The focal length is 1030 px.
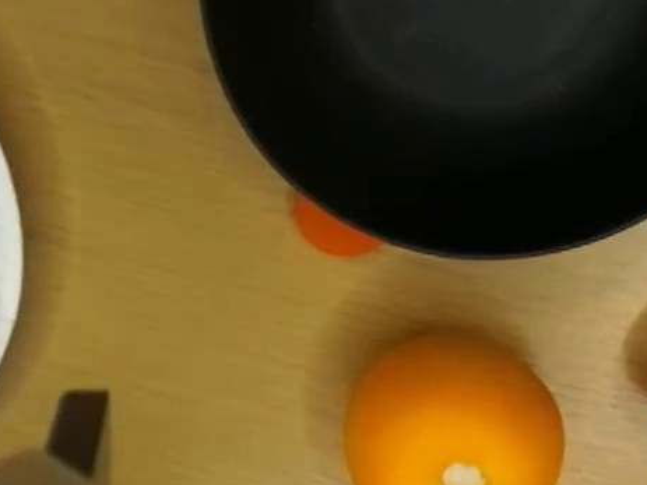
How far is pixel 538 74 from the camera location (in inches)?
14.65

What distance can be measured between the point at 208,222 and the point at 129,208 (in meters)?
0.03

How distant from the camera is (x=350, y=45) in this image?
0.37 meters

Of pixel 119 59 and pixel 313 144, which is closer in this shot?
pixel 313 144

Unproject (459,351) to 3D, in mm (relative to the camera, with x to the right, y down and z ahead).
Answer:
(47, 39, 371)

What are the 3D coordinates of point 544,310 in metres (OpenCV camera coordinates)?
(0.082, 0.026, 0.399)

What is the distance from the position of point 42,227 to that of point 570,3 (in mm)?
214

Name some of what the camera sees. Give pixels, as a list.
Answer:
- small orange disc (333,231)

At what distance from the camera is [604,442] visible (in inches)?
16.27

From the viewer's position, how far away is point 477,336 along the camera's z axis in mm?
405

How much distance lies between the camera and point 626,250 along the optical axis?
0.39 metres

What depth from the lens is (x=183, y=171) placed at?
396 mm

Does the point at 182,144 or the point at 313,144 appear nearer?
the point at 313,144

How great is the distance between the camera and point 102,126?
392 millimetres

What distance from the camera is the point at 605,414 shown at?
410 millimetres

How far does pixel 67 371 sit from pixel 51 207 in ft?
0.23

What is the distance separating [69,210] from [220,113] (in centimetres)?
7.3
